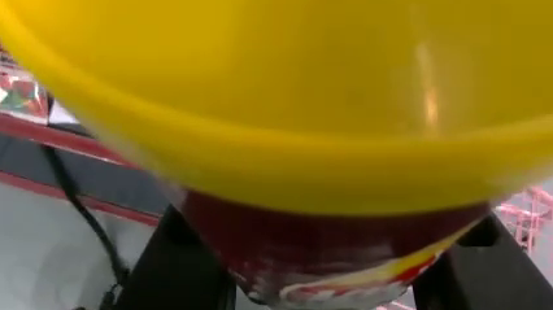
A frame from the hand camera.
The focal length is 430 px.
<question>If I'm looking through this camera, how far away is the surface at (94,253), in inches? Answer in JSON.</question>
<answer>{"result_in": 46.0}</answer>
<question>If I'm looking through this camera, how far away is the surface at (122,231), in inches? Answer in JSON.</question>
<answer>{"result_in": 46.4}</answer>
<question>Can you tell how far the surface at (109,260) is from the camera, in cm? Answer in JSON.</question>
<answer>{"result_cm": 116.3}</answer>
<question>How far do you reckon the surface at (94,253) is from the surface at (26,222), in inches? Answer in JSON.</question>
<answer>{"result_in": 8.4}</answer>
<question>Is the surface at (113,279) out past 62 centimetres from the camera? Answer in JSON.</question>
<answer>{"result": true}</answer>
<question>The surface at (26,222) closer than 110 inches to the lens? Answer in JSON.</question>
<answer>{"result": true}</answer>
